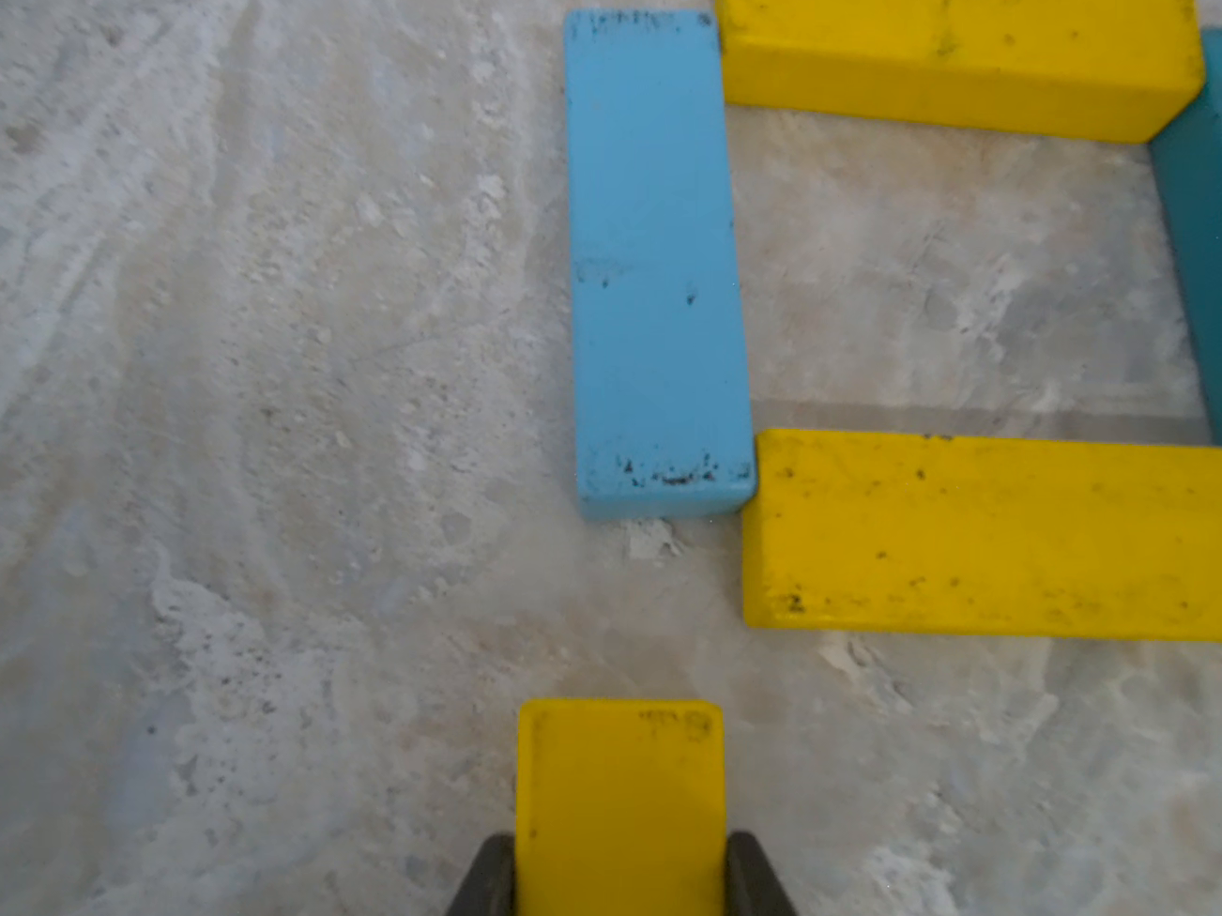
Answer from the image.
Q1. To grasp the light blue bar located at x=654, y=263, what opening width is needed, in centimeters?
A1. That'd be about 2.8 centimeters.

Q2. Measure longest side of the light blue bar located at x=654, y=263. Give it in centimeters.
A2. Somewhere around 8.7 centimeters.

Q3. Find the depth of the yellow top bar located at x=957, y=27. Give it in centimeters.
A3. Somewhere near 11.7 centimeters.

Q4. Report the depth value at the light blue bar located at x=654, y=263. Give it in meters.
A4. Depth: 0.107 meters.

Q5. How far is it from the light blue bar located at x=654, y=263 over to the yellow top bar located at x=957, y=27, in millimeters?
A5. Straight line: 73 millimeters.

